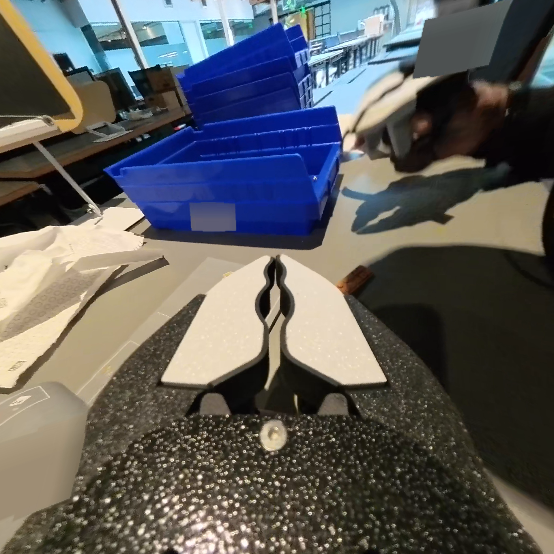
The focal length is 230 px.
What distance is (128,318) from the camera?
0.250 metres

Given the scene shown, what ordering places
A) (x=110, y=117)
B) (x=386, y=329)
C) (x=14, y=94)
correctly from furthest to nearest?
(x=110, y=117) > (x=14, y=94) > (x=386, y=329)

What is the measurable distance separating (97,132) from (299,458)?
208.1 centimetres

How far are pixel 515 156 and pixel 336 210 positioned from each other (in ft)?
0.714

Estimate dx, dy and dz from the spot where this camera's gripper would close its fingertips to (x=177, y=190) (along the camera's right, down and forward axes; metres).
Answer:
(-0.130, -0.103, 0.162)

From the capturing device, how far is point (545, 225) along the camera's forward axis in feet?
0.778

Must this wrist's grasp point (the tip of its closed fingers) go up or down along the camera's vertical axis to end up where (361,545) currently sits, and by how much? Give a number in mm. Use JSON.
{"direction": "down", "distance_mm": 53}

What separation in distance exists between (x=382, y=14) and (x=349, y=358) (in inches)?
267.16

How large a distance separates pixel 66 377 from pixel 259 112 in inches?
24.82

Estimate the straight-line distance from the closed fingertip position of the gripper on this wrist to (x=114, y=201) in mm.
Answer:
550

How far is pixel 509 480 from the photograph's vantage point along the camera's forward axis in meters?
0.119

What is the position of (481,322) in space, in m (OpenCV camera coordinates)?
(0.159, 0.035, 0.181)

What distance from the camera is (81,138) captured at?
1635 millimetres

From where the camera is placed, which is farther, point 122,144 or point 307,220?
point 122,144

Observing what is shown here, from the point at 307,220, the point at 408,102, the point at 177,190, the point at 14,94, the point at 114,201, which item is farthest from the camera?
the point at 114,201

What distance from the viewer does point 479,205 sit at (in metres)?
0.283

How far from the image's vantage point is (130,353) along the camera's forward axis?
212mm

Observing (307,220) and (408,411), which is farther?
(307,220)

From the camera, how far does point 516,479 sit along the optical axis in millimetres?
119

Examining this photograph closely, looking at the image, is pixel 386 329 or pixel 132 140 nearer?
pixel 386 329

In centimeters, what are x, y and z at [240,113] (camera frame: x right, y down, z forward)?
(-9.2, -41.0, 58.4)

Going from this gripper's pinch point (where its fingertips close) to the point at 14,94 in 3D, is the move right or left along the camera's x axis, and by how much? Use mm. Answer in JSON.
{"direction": "left", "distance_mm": 391}

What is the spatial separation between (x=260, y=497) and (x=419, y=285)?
0.732 feet

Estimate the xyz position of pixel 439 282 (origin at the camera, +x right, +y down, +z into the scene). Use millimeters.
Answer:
(150, 5, 214)

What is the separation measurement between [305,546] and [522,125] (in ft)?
1.342

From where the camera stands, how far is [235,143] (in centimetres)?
43.8

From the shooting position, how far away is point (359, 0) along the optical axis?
4.474 metres
